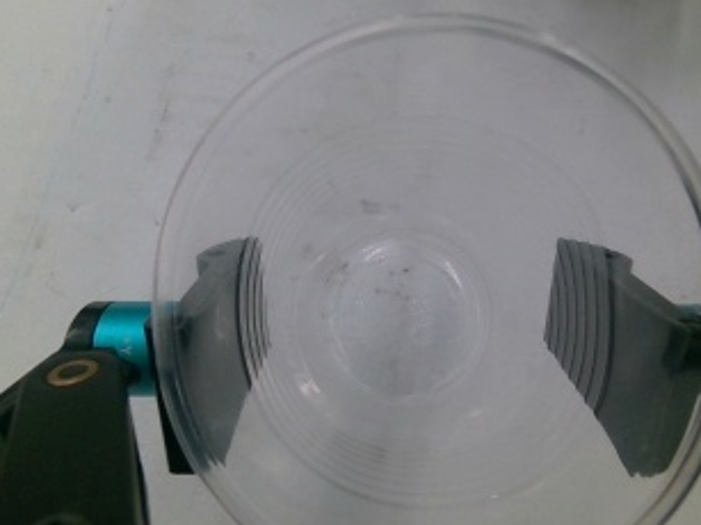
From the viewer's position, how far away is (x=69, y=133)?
0.220 meters

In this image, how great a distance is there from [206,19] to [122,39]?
0.040 meters

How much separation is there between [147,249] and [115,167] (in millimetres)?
41

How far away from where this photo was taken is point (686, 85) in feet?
0.730

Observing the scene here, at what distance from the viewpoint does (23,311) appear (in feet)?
0.650

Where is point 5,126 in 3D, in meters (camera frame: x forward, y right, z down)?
(0.222, -0.152, -0.060)

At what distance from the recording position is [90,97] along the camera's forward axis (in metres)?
0.225

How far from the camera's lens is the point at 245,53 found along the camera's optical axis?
0.230m

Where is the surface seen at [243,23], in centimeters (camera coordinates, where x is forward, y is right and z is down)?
(23.5, -5.0, -11.2)

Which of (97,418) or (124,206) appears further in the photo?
(124,206)

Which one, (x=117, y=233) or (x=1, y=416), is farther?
(x=117, y=233)

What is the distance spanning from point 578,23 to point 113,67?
0.718 ft

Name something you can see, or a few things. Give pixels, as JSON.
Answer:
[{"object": "clear plastic cup", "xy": [437, 277]}]

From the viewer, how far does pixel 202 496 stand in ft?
0.583

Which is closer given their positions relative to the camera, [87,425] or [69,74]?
[87,425]

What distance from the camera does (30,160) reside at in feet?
0.711

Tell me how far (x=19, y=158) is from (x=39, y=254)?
4.7 centimetres

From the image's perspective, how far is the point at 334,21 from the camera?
0.769 ft
